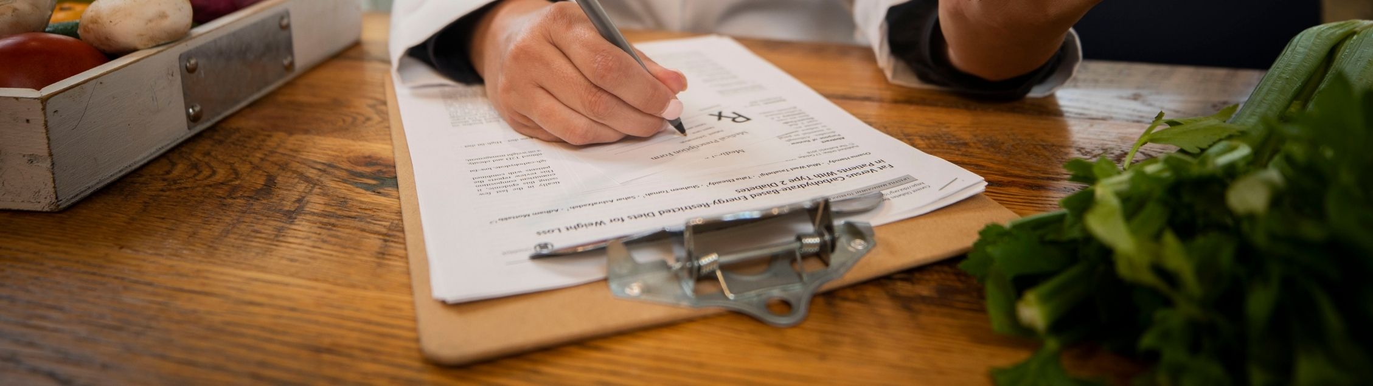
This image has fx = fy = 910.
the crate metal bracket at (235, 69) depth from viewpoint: 47.6 cm.
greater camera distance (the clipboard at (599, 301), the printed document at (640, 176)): The printed document.
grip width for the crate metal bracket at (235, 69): 3.8 cm.
